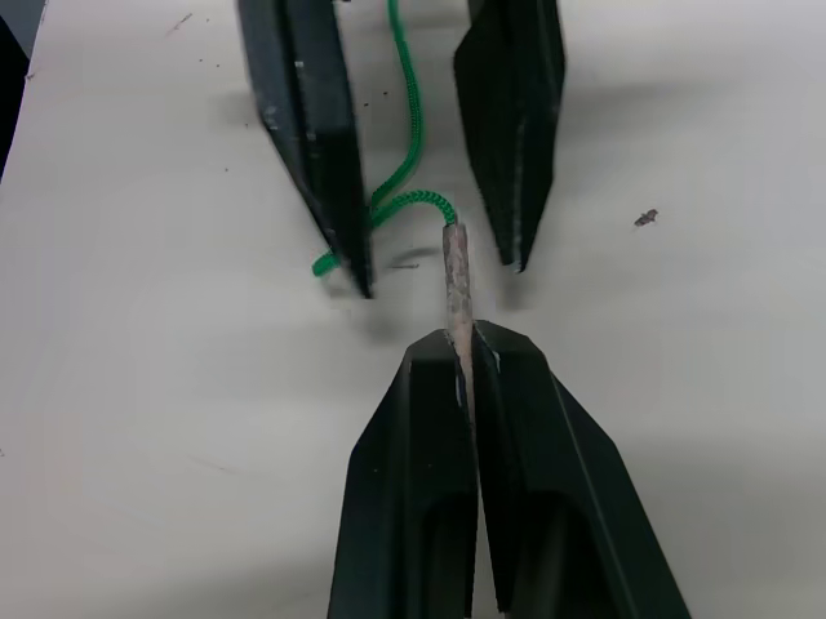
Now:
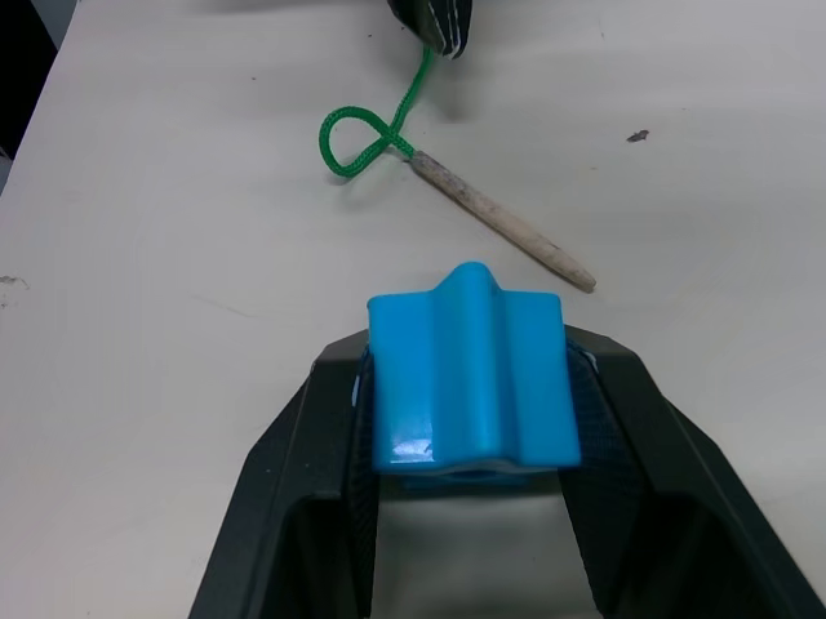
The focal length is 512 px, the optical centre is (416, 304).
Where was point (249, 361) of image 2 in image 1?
[254, 537]
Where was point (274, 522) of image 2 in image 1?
on the gripper
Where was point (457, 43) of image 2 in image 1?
moved
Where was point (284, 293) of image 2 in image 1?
[285, 450]
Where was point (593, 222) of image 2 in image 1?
[606, 347]
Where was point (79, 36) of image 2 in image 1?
[40, 132]
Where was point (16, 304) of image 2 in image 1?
out of view
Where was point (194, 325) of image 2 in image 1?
[191, 494]
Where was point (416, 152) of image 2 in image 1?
moved
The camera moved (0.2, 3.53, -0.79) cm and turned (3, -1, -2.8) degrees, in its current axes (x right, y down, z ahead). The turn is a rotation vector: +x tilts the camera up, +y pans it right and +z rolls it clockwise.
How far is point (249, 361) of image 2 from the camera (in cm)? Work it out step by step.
Match in image 1: (254, 537)
Lens distortion: small
Corrected for the turn = (254, 537) rotated by (-3, 1, 2.8) degrees = (248, 560)
Disparity in y = 560 - 361 = 199 px
Pixels from centre = 560 - 304 = 256 px
Depth = (focal length * move down - pixels from centre * move ahead) / disparity = (512 * 3.53 - 256 * (-0.79)) / 199 = (1807.36 - (-202.24)) / 199 = 2009.6 / 199 = 10.1 cm
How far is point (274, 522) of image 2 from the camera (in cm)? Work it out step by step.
Match in image 1: it moves with the camera, so can't triangulate
Estimated depth ~ 5.6 cm
